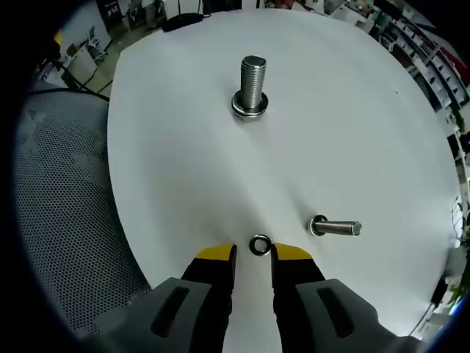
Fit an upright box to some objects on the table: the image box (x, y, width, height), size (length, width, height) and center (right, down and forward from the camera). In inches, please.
1. silver metal bolt: [307, 215, 55, 21]; [0.7, 0.7, 2.4]; [2.8, 1.5, 3.8] in
2. silver metal bolt: [231, 55, 37, 66]; [1.4, 1.1, 2.7]; [0.5, -2.8, 4.8] in

